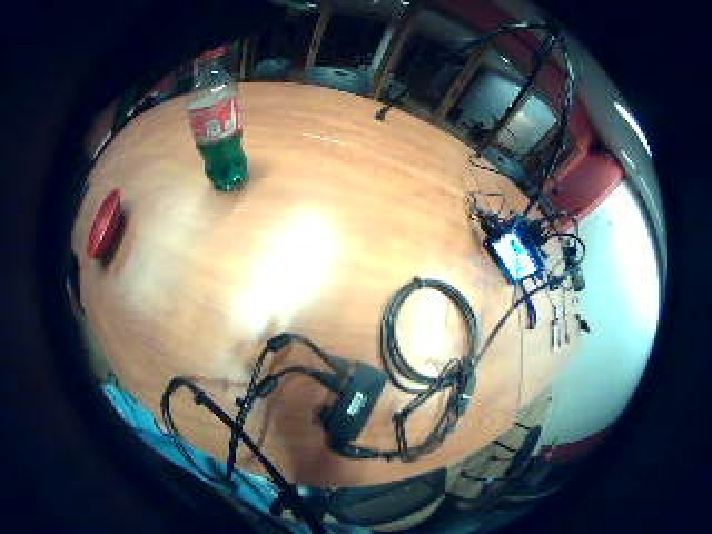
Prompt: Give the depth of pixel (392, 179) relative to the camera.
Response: 32.3 cm

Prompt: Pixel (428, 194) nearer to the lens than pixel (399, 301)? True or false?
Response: False

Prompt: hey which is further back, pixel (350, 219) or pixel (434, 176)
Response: Pixel (434, 176)

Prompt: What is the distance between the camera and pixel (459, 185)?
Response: 40.7 cm

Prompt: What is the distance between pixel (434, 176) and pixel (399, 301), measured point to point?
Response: 34.4 cm

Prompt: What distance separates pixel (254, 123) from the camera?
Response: 30.9 cm

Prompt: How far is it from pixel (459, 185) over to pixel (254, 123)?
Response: 58.0 cm

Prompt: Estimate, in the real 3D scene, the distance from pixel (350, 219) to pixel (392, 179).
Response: 14.9 cm

